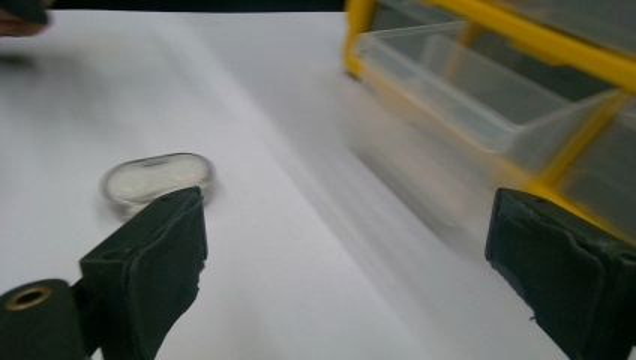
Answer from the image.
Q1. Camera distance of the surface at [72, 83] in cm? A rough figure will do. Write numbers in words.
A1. Twenty-nine centimetres

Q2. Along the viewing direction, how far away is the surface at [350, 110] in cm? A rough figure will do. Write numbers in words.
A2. Thirty-four centimetres

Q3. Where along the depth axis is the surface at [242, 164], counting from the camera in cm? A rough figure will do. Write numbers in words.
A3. Twenty-five centimetres

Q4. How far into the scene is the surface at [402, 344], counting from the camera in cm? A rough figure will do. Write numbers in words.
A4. Seventeen centimetres

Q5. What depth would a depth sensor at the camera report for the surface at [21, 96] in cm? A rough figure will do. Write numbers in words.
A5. Twenty-six centimetres

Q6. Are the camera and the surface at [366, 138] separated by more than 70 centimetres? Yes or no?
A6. No

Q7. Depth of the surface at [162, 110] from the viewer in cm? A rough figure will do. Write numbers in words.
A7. Twenty-nine centimetres

